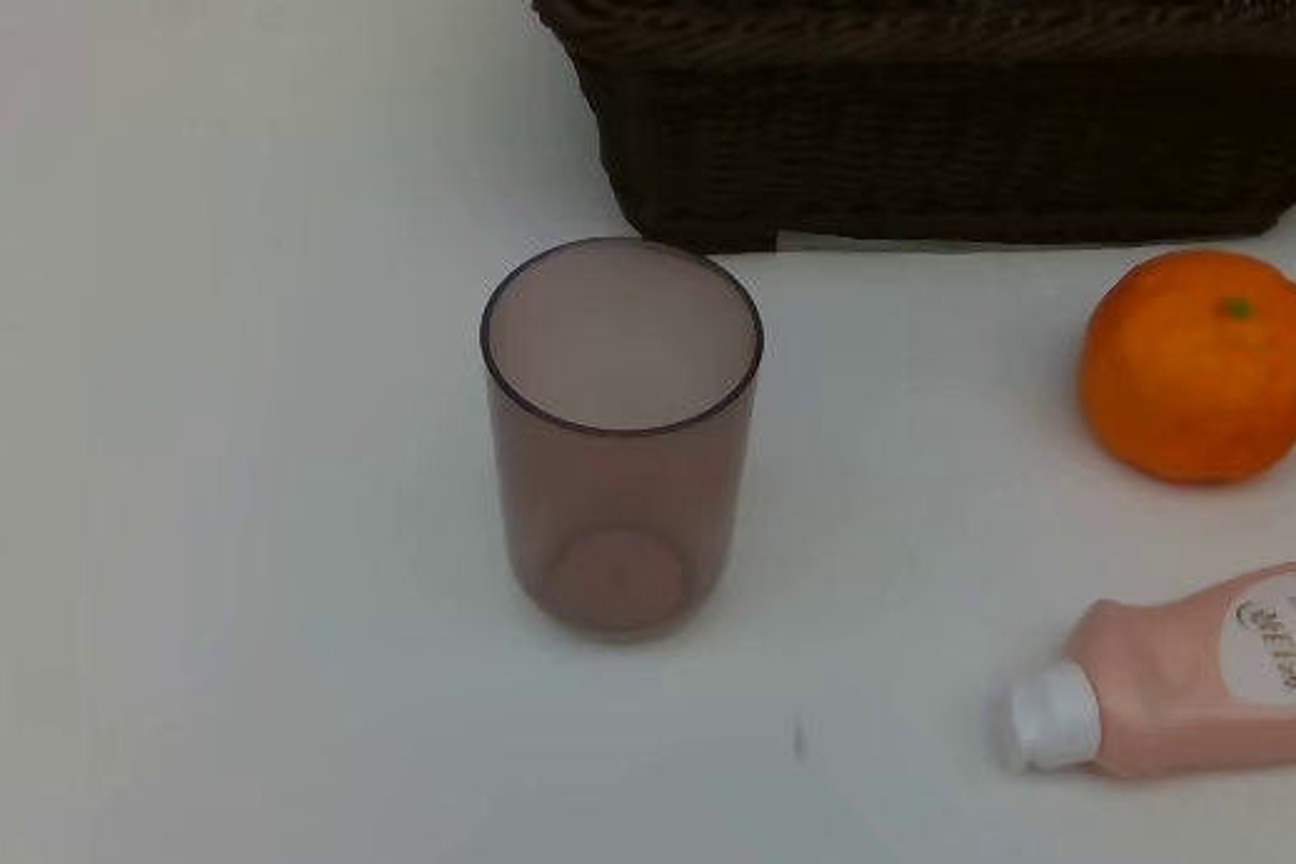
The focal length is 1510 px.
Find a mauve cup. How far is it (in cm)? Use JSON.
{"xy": [618, 438], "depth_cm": 35.7}
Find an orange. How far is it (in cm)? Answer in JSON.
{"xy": [1209, 363], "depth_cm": 45.3}
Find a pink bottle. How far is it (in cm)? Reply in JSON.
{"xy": [1237, 675], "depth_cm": 40.3}
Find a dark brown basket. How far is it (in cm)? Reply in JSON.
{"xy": [987, 153], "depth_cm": 50.2}
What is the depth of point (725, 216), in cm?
52.1
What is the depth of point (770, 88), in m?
0.47
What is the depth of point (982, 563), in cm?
46.3
